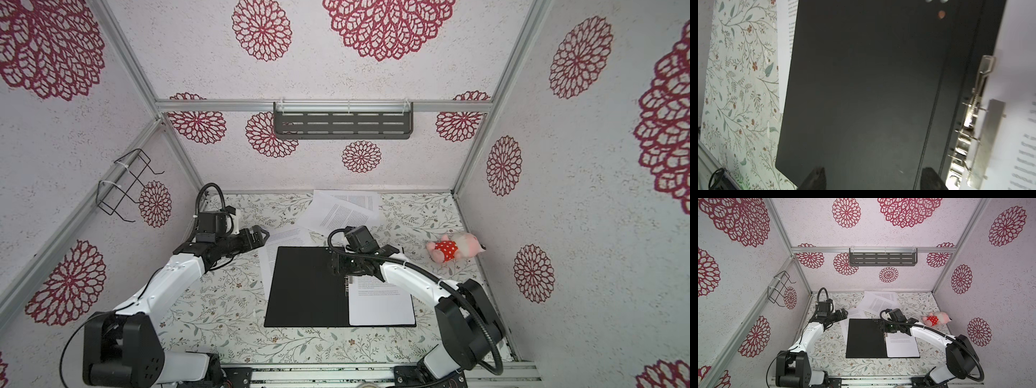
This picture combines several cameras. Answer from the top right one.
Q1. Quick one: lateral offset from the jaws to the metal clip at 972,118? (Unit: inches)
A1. 3.6 inches to the right, more or less.

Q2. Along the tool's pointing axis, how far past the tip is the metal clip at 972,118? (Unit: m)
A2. Around 0.066 meters to go.

